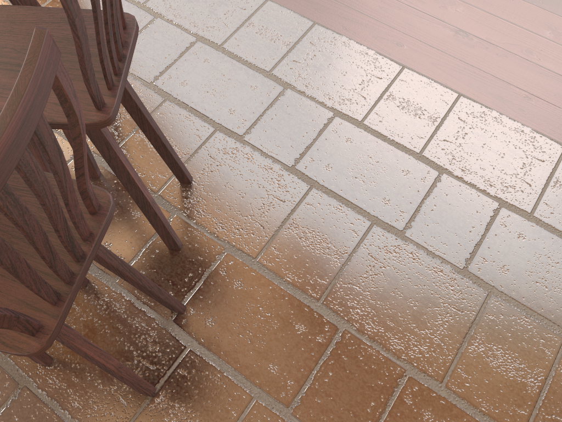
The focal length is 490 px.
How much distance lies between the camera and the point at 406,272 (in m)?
1.91

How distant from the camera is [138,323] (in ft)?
5.96

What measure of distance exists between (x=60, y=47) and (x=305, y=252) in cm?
112

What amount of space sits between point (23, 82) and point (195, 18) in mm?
2068

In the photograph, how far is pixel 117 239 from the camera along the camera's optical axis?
1.97 metres

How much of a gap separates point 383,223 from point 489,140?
0.66 m

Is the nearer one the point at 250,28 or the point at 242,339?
the point at 242,339

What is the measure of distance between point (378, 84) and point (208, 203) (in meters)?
1.00

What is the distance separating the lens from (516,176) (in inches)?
82.9

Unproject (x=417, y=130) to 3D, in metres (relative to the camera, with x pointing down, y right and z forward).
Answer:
(-0.37, 0.62, 2.21)

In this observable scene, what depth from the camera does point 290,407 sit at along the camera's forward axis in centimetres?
169

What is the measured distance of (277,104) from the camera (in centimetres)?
228

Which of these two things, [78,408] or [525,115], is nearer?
[78,408]

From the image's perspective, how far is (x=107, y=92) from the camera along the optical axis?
1218mm

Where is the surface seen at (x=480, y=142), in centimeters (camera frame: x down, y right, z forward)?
(-31, 89, 218)

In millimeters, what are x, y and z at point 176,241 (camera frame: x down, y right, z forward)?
(119, -407, 1902)

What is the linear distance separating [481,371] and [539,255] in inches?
21.4

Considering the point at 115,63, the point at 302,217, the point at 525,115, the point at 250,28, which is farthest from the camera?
the point at 250,28

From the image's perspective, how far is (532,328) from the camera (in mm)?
1811

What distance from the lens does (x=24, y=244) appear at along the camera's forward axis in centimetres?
103

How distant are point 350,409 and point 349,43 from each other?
1.71 meters

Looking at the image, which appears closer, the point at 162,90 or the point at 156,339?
the point at 156,339

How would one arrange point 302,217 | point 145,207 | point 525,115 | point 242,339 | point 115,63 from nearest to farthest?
1. point 115,63
2. point 145,207
3. point 242,339
4. point 302,217
5. point 525,115
